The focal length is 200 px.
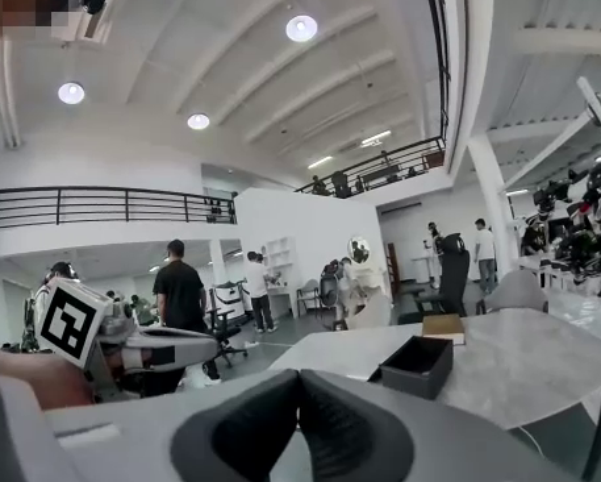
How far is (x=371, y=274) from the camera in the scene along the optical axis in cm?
347.0

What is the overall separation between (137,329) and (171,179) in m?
6.023

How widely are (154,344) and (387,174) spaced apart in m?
6.079

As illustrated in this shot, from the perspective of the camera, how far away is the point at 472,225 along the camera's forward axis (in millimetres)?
4553

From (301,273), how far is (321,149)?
241.52 inches

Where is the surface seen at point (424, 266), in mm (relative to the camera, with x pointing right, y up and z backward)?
(3594, -660, -5202)

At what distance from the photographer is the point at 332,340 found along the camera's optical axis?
88.4 cm

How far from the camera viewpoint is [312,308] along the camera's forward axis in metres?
4.546

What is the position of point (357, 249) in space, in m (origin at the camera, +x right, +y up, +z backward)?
(1.153, -0.161, -3.969)

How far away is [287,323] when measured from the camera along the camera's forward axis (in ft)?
13.024

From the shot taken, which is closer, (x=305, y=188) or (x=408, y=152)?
(x=408, y=152)

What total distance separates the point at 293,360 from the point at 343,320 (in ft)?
3.021

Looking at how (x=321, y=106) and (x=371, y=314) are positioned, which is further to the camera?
(x=321, y=106)

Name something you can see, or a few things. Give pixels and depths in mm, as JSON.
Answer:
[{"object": "black box", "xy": [416, 364], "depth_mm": 511}]

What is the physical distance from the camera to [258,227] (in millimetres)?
5346

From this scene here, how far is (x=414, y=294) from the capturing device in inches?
70.91

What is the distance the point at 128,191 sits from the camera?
382.5cm

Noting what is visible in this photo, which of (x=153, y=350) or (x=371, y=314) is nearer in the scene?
(x=153, y=350)
